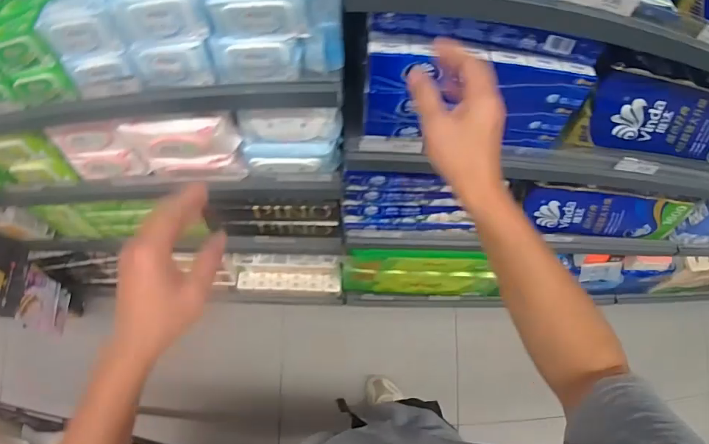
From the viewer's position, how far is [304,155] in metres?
0.747

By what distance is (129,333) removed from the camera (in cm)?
30.1

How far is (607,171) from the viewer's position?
80.1cm

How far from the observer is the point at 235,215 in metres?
1.010

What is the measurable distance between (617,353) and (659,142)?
0.552 m

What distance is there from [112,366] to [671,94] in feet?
2.766

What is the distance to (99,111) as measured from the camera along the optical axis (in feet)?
2.060

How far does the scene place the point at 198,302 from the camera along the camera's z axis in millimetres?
332

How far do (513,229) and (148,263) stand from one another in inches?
11.75

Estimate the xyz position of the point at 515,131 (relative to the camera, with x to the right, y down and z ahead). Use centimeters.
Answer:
(26.1, -14.8, 69.6)

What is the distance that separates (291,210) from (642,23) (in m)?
0.793

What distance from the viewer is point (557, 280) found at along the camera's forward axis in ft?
1.200

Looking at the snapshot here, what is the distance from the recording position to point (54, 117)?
0.620 m

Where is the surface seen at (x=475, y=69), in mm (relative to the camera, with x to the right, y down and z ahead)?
(107, -133, 374)

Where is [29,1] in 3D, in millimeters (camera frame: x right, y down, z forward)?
(-445, -324, 463)

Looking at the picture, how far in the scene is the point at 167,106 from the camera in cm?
63.0

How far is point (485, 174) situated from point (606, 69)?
0.390 meters

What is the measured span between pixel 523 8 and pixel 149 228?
461 millimetres
